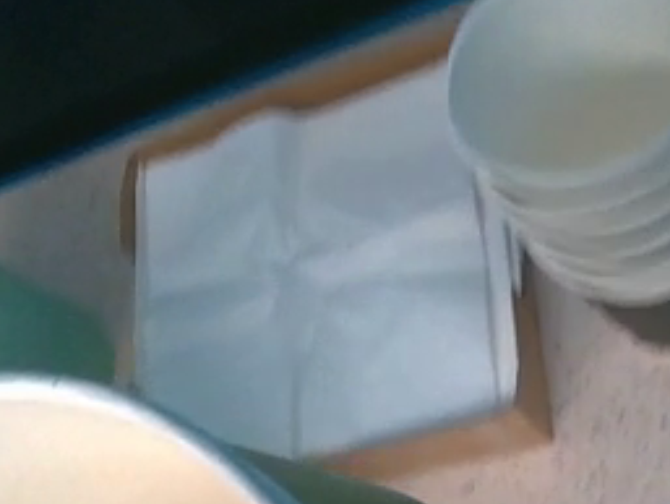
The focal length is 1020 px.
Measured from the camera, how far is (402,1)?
64.0 cm

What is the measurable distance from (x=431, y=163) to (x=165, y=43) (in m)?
0.22

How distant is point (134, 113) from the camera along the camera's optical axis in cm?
71.0

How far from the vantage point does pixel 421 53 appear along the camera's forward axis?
54.1 cm

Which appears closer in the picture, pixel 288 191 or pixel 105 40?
pixel 288 191

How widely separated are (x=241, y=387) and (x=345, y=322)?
0.206 ft

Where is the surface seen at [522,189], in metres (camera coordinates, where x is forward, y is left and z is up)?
(0.326, -0.060, 0.019)

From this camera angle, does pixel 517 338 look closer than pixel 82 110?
Yes

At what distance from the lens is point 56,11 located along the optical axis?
0.63 meters

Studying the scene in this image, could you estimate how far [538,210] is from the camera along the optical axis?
0.33m

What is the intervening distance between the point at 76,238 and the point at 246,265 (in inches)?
7.22

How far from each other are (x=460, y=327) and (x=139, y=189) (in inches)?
8.77

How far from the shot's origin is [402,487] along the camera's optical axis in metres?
0.50

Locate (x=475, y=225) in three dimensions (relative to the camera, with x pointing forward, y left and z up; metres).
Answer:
(0.494, -0.068, 0.012)

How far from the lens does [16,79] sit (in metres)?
0.68

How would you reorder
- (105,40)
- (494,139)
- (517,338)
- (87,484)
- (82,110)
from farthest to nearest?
(82,110), (105,40), (517,338), (494,139), (87,484)

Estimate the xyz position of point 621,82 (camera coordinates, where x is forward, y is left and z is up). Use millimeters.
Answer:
(337, -93, 54)

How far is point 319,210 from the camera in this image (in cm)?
53.7

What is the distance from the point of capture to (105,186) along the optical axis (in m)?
0.69

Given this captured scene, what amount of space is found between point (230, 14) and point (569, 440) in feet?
1.09

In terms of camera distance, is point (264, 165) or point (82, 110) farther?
point (82, 110)

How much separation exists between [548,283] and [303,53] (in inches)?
9.47

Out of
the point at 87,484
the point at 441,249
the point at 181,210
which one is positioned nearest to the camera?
the point at 87,484
